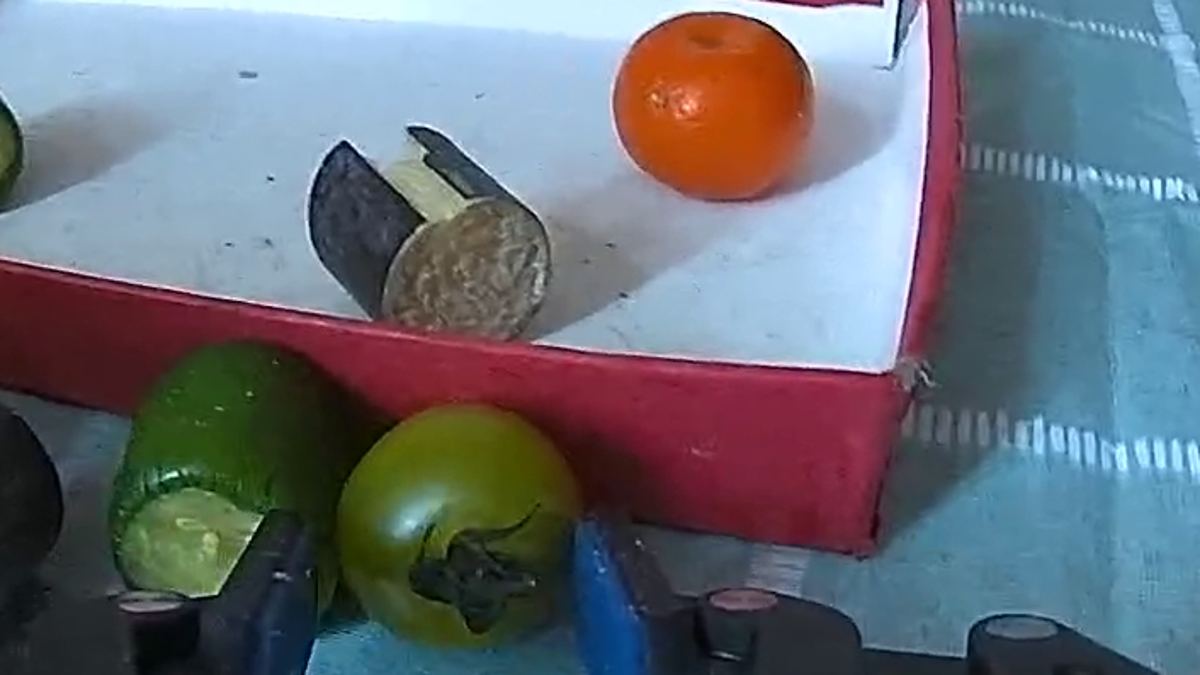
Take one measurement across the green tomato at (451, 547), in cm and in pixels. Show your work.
Actual span ≈ 3.3 cm
Endpoints: (432, 645), (480, 405)
Apparent span = √((480 - 432)² + (645 - 405)²) = 245 px
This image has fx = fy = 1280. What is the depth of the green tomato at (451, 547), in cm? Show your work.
Distance = focal length · actual span / apparent span = 1280 · 3.3 / 245 = 17.2 cm
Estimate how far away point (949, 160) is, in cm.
22.0
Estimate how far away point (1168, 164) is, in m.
0.28
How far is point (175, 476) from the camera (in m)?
0.17
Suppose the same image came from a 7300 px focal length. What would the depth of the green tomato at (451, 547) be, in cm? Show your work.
Distance = focal length · actual span / apparent span = 7300 · 3.3 / 245 = 98.3 cm
